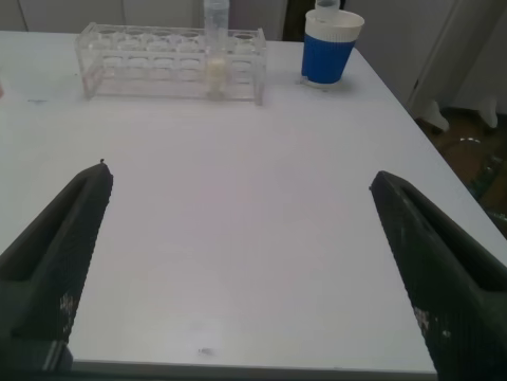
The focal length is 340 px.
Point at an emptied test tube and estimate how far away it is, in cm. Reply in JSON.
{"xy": [219, 61], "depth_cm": 43.4}
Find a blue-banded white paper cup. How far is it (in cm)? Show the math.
Pixel: (332, 35)
Edge pixels: (305, 46), (351, 50)
Apparent size = sqrt((351 - 305)**2 + (50 - 46)**2) = 46 px
Real size ~ 6.2 cm
Depth = focal length * real size / apparent size = 340 * 6.2 / 46 = 45.8 cm
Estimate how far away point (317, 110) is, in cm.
45.4
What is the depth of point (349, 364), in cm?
21.5
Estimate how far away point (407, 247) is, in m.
0.098
